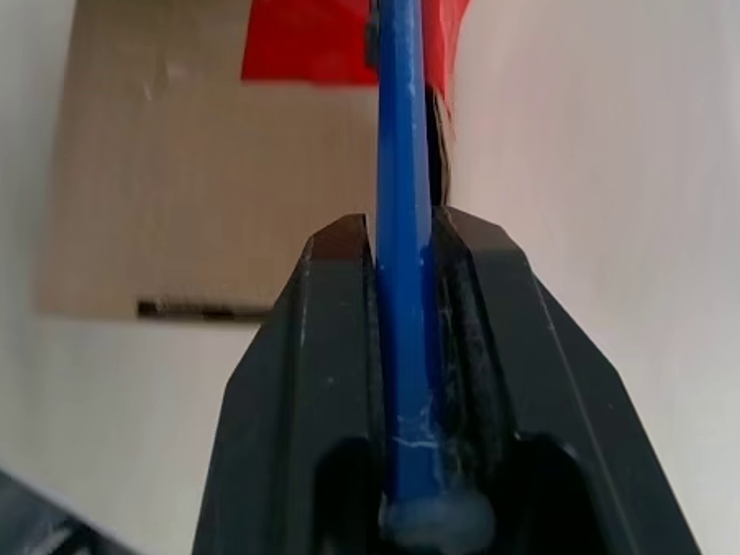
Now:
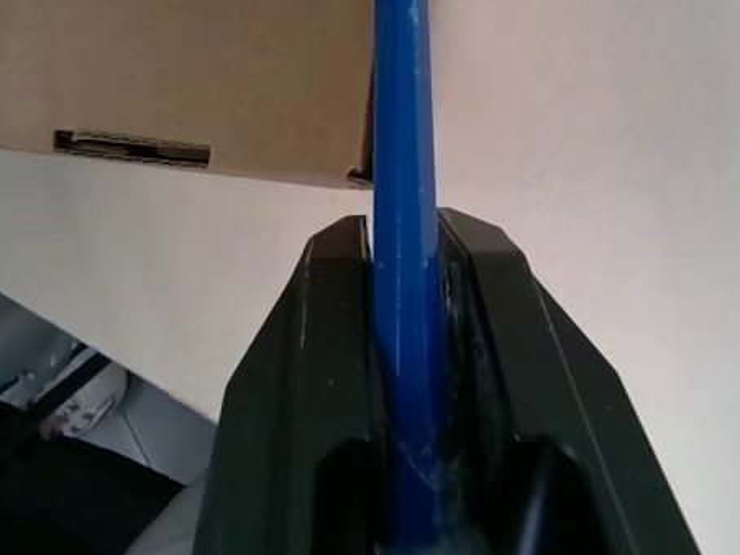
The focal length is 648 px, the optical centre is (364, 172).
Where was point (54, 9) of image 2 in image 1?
[139, 190]
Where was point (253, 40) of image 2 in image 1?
[316, 211]
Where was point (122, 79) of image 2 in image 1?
[199, 249]
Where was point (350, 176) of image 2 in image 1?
hidden
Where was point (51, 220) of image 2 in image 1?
[81, 387]
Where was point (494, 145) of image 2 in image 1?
hidden
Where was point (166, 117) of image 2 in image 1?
[239, 281]
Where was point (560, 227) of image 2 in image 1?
hidden
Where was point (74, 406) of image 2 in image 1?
out of view
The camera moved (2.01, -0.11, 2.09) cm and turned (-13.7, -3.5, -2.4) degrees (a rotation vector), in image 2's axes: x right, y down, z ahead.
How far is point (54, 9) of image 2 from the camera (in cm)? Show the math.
In image 1: (139, 190)
Lens distortion: small
With the camera's turn undone = (139, 190) rotated by (13.7, 3.5, 2.4) degrees = (181, 25)
Disparity in x = 181 - 54 = 127 px
Pixels from centre = 181 - 364 = -183 px
Depth = (focal length * move right - pixels from centre * move ahead) / disparity = (648 * 2.01 - (-183) * 2.09) / 127 = (1302.48 - (-382.47)) / 127 = 1684.95 / 127 = 13.3 cm
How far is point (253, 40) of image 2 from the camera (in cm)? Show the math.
In image 1: (316, 211)
Lens distortion: small
With the camera's turn undone = (316, 211) rotated by (13.7, 3.5, 2.4) degrees = (357, 54)
Disparity in x = 357 - 253 = 104 px
Pixels from centre = 357 - 364 = -7 px
Depth = (focal length * move right - pixels from centre * move ahead) / disparity = (648 * 2.01 - (-7) * 2.09) / 104 = (1302.48 - (-14.63)) / 104 = 1317.11 / 104 = 12.7 cm
